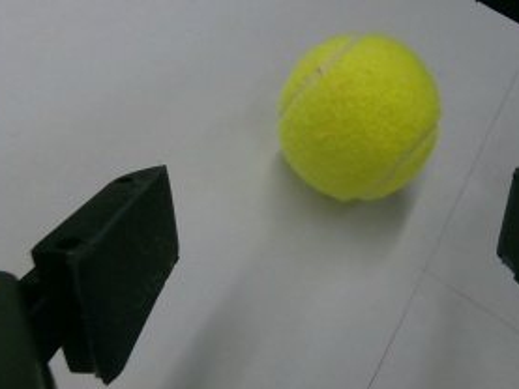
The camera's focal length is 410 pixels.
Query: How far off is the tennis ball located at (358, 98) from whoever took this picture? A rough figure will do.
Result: approximately 14 cm
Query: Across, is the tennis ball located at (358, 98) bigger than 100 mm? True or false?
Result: false
